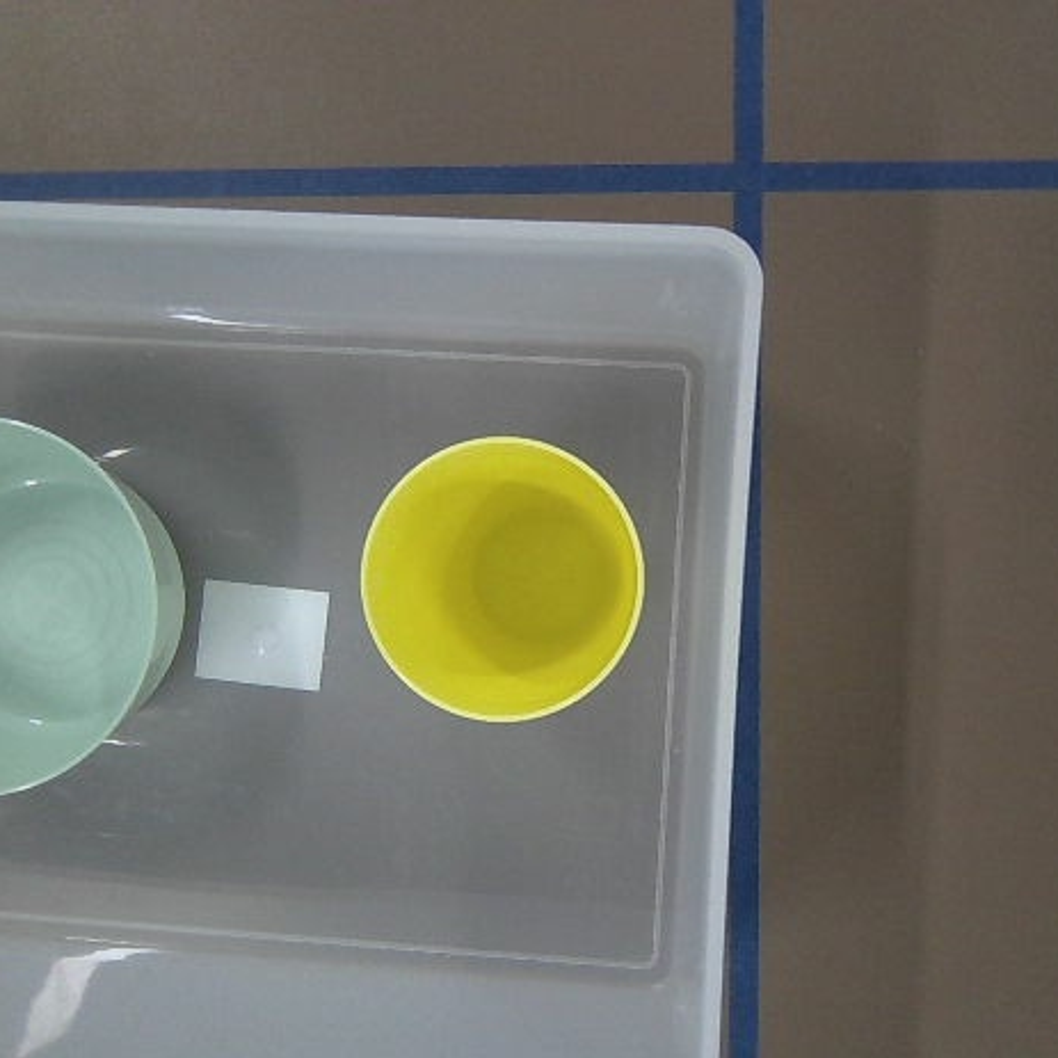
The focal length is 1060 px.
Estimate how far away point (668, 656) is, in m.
0.365
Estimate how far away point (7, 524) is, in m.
0.377
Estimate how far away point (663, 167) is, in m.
0.369
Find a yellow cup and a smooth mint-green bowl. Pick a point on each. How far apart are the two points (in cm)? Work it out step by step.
Yellow cup: pixel (501, 565), depth ≈ 36.5 cm
Smooth mint-green bowl: pixel (33, 576), depth ≈ 37.6 cm
Gap in the image plane ≈ 16.7 cm
Depth gap = 37.6 - 36.5 = 1.1 cm
Distance = √(gap in the image plane² + depth gap²) = √(16.7² + 1.1²) = 16.7 cm
